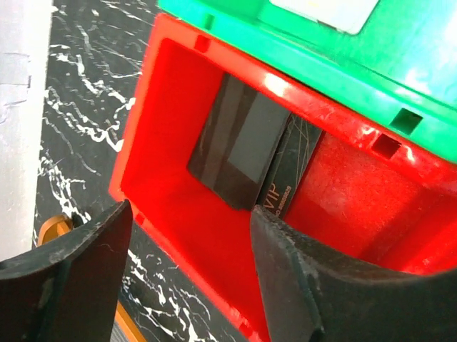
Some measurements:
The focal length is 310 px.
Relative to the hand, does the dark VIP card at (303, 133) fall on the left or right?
right

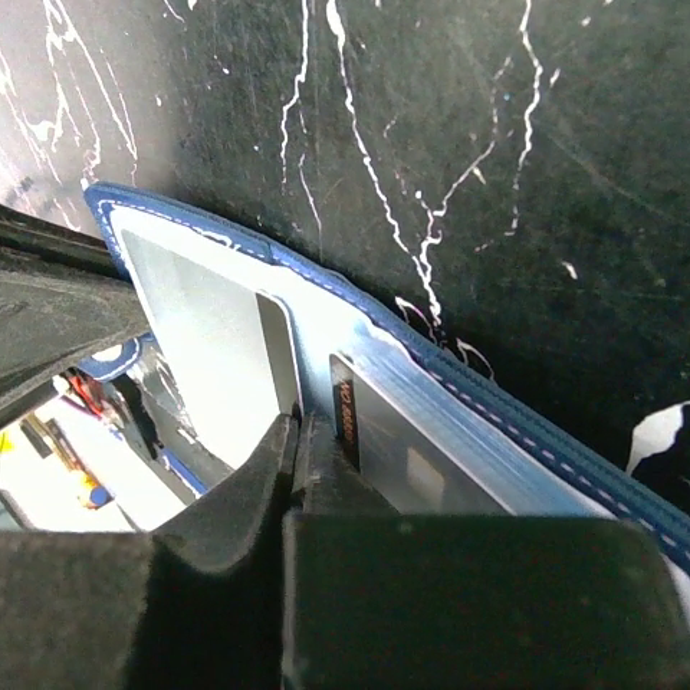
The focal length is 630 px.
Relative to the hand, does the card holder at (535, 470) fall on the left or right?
right

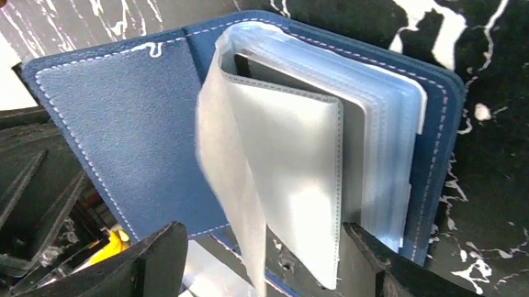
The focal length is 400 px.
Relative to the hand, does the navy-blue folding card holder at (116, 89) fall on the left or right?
left

